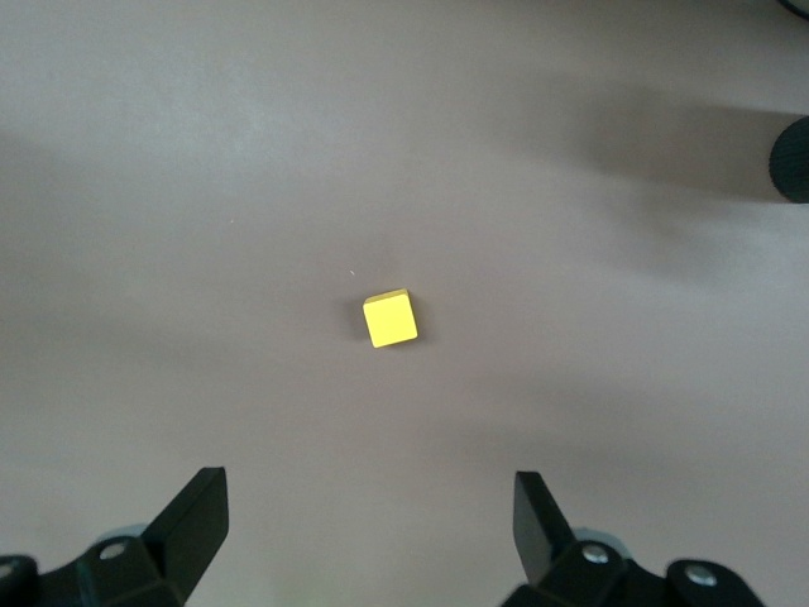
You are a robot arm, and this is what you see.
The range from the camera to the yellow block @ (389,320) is 0.527 m.
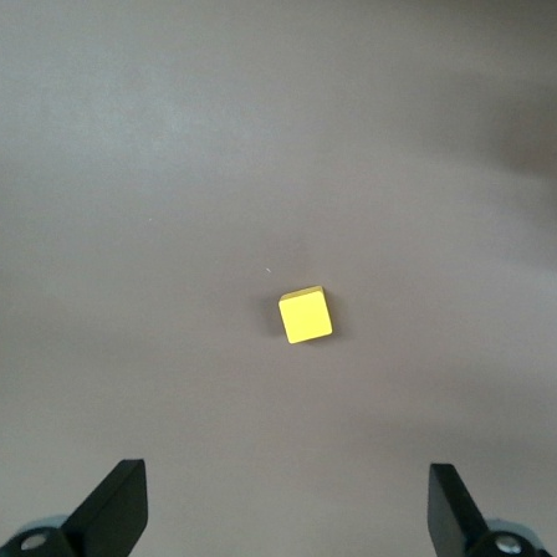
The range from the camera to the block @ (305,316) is 0.528 m.
